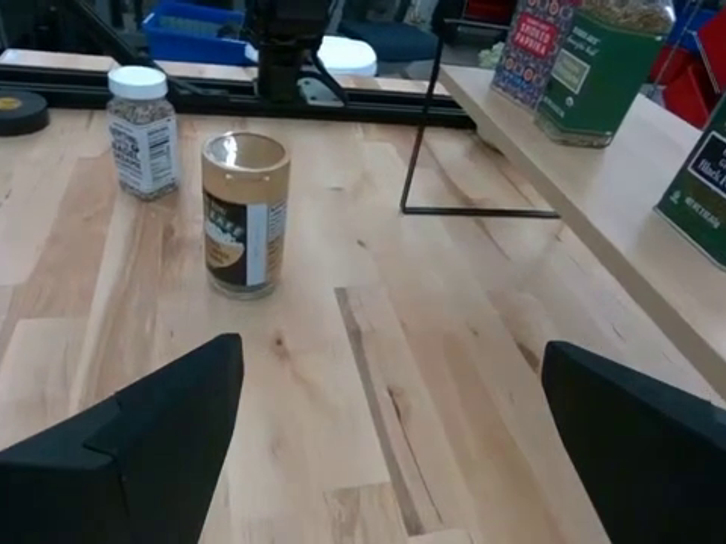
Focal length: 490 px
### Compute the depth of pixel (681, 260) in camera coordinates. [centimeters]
23.7 centimeters

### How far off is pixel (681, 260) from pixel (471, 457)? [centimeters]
16.2 centimeters

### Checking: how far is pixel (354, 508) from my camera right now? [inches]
10.5 inches

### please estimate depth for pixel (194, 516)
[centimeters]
8.1 centimeters

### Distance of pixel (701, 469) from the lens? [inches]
2.6 inches

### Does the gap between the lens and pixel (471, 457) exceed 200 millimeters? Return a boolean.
True

